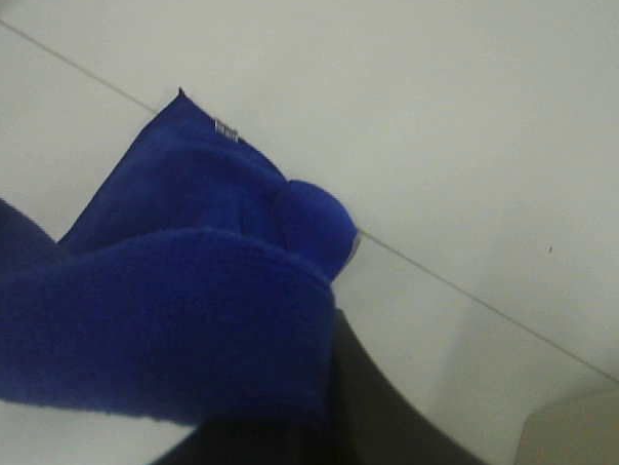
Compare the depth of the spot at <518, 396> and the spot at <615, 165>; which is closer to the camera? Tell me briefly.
The spot at <518, 396> is closer.

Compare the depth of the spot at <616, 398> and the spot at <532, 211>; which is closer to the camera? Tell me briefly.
The spot at <616, 398> is closer.

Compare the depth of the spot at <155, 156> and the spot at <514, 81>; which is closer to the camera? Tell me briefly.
The spot at <155, 156> is closer.

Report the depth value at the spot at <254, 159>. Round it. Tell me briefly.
Close to 53 cm.

